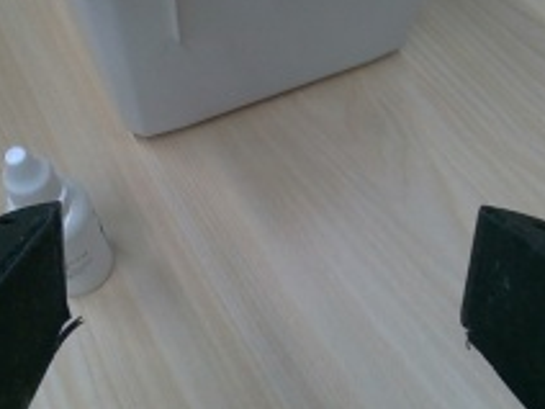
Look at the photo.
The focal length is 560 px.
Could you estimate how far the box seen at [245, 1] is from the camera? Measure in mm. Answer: 216
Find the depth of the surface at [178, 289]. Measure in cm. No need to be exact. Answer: 24
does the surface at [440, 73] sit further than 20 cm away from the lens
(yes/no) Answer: yes
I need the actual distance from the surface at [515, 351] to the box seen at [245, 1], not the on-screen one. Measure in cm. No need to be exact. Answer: 17
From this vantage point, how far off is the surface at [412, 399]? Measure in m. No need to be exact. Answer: 0.22
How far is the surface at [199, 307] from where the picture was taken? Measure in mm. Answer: 234
